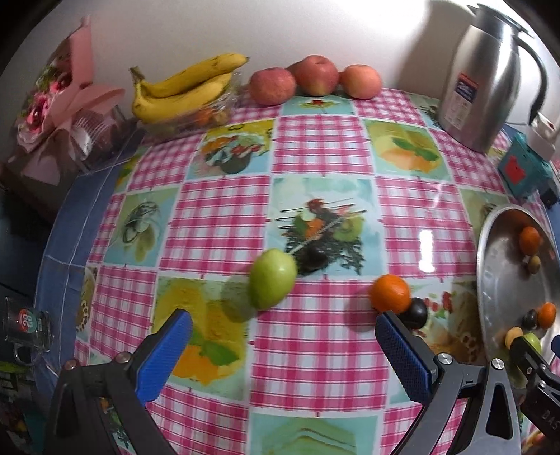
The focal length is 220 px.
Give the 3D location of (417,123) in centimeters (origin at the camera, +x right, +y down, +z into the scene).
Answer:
(22.6, -17.8, 28.5)

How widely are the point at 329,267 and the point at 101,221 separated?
367 mm

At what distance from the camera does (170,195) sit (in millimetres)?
276

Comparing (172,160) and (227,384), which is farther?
(172,160)

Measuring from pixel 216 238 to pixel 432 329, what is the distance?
0.24 metres

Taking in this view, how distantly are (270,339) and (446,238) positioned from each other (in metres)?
0.21

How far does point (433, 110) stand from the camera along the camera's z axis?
308 millimetres

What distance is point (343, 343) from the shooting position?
0.549 feet

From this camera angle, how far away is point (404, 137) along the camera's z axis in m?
0.27

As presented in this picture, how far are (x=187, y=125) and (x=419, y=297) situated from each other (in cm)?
40.7

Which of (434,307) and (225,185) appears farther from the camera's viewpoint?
(225,185)

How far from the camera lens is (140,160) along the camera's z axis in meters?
0.33

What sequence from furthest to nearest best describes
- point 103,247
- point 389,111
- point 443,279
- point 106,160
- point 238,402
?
point 106,160 → point 389,111 → point 103,247 → point 443,279 → point 238,402

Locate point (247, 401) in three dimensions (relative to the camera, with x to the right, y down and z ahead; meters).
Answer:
(-0.030, 0.155, 0.151)

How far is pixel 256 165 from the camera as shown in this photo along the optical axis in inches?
10.74

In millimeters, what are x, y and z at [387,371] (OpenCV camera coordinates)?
(96, 126, 147)

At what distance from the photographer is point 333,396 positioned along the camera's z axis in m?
0.14

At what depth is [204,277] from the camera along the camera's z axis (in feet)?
0.70

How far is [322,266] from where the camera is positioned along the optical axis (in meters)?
0.19

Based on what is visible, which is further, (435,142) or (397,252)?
(435,142)

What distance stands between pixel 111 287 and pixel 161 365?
9.44 inches

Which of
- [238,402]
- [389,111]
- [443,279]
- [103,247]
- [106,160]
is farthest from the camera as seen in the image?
[106,160]

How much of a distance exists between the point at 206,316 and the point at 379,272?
174 millimetres
